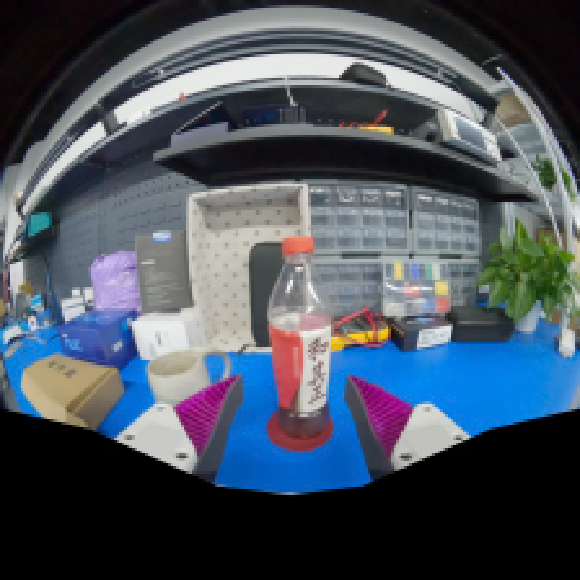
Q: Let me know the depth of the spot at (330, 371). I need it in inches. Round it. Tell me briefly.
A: The z-distance from the camera to the spot at (330, 371) is 16 inches.
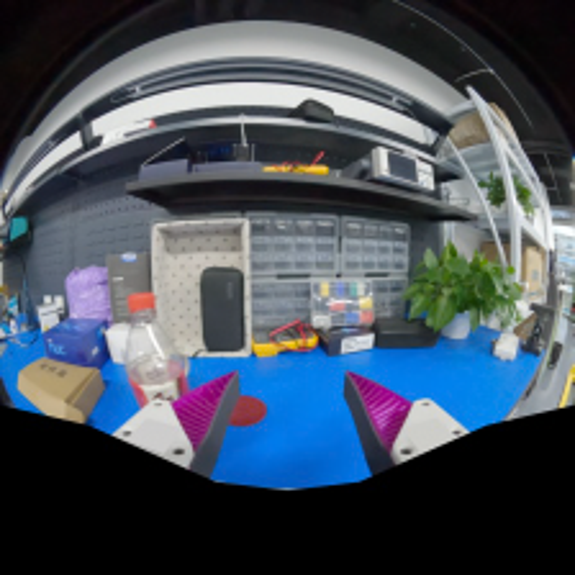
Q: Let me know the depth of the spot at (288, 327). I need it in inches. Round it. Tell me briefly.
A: The z-distance from the camera to the spot at (288, 327) is 25 inches.
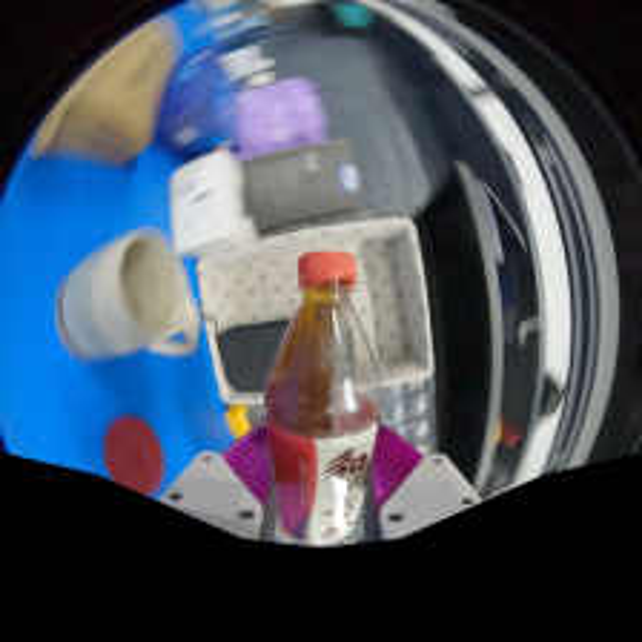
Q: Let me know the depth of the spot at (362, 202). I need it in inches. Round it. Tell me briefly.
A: The z-distance from the camera to the spot at (362, 202) is 23 inches.
